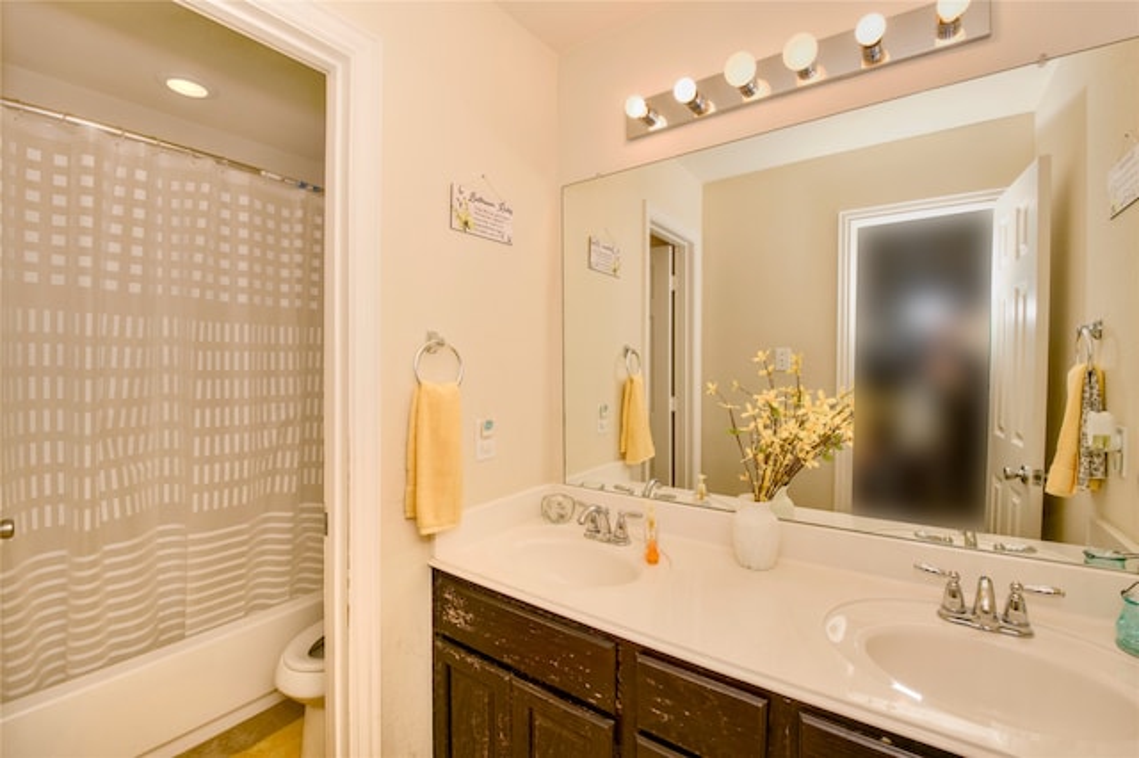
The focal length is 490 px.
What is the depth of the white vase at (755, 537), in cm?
126.0
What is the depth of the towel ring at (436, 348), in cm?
136.3
